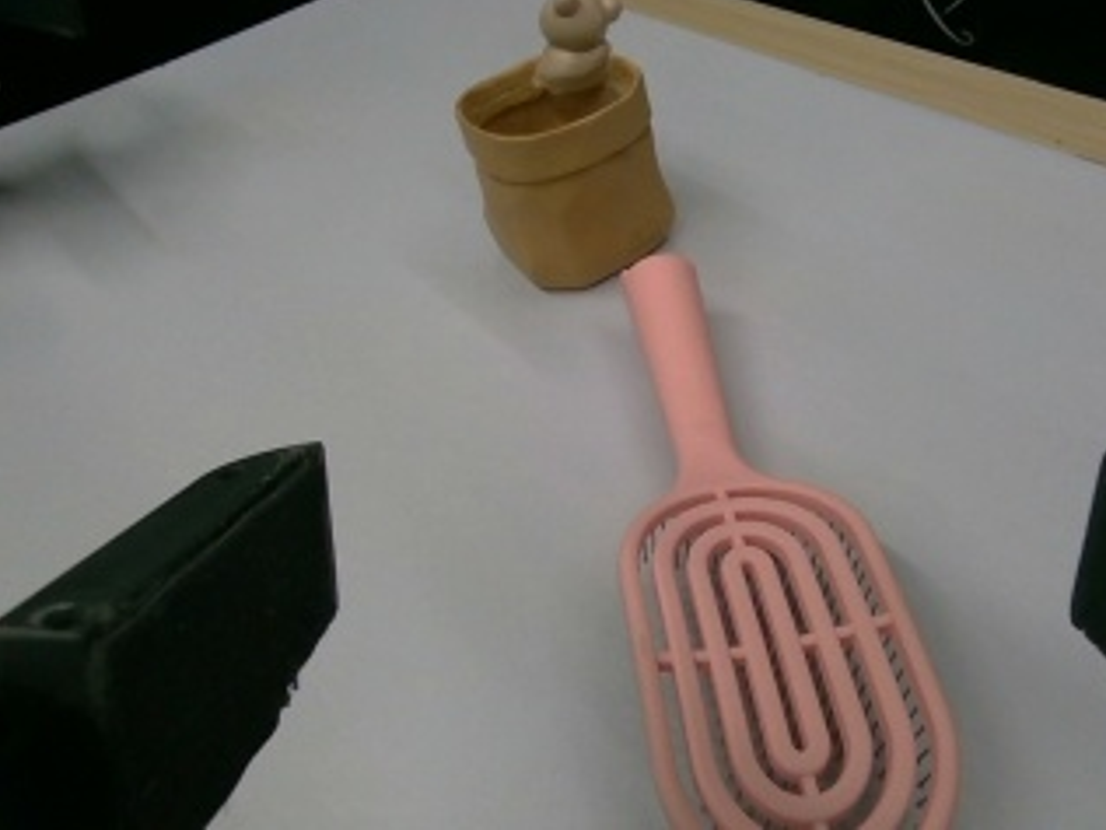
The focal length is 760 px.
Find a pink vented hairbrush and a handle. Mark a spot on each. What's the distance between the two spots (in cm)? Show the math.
Pink vented hairbrush: at (792, 705), depth ≈ 18.7 cm
Handle: at (659, 281), depth ≈ 28.6 cm
Difference across the image ≈ 12.4 cm
Depth difference = 28.6 − 18.7 = 9.9 cm
Total distance = √(difference across the image² + depth difference²) = √(12.4² + 9.9²) = 15.9 cm
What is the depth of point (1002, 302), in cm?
30.7
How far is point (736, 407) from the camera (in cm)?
28.7
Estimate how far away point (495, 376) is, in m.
0.313
